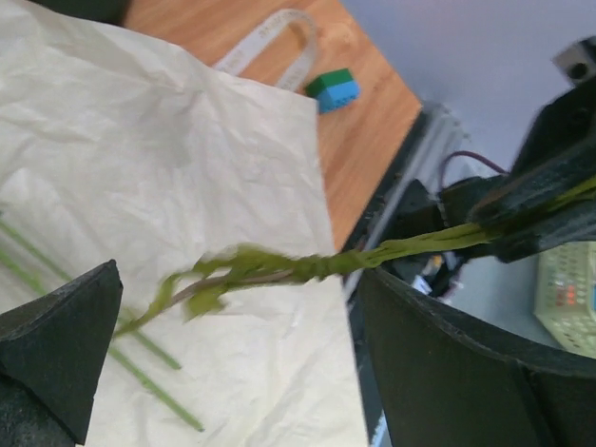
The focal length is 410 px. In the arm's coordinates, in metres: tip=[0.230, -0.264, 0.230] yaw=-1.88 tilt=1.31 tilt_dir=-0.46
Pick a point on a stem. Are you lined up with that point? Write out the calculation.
Stem: pixel (178, 409)
Spot straight below the gripper: (106, 331)
Offset right in the picture ≈ 0.067 m
Offset up in the picture ≈ -0.057 m
Picture right, in the arm's axes = (cos(yaw), sin(yaw)) = (cos(-1.88), sin(-1.88)) = (-0.304, -0.953)
Picture up, in the arm's axes = (-sin(yaw), cos(yaw)) = (0.953, -0.304)
Move = offset right * picture right + offset up * picture up = 0.067 * (-0.304, -0.953) + (-0.057) * (0.953, -0.304) = (-0.075, -0.047) m
Target = tip + move = (0.230, -0.264) + (-0.075, -0.047) = (0.155, -0.311) m
Length of the move = sqrt((-0.075)^2 + (-0.047)^2) = 0.089 m
Lined up (within 0.02 m)? 0.089 >= 0.02, so no
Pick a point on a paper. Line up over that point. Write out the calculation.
Paper: pixel (139, 154)
Spot straight below the gripper: (106, 331)
Offset right in the picture ≈ 0.009 m
Offset up in the picture ≈ 0.160 m
Picture right, in the arm's axes = (cos(yaw), sin(yaw)) = (cos(-1.88), sin(-1.88)) = (-0.304, -0.953)
Picture up, in the arm's axes = (-sin(yaw), cos(yaw)) = (0.953, -0.304)
Move = offset right * picture right + offset up * picture up = 0.009 * (-0.304, -0.953) + 0.160 * (0.953, -0.304) = (0.150, -0.057) m
Target = tip + move = (0.230, -0.264) + (0.150, -0.057) = (0.380, -0.321) m
Length of the move = sqrt(0.150^2 + (-0.057)^2) = 0.160 m
Lined up before the move (within 0.02 m)? 0.160 >= 0.02, so no
